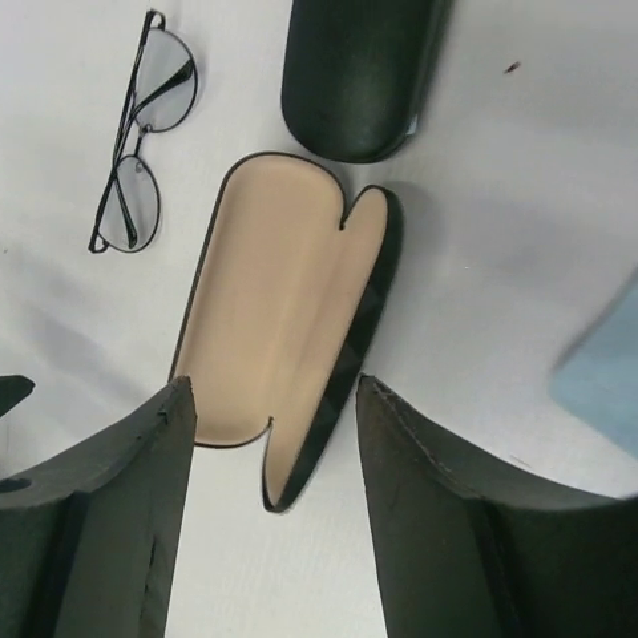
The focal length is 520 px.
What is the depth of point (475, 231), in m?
0.228
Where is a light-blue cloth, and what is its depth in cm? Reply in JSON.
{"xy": [632, 379], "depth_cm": 20.3}
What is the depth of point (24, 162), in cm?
39.0
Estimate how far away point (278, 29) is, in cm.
26.5
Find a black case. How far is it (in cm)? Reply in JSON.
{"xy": [360, 56], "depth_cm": 21.3}
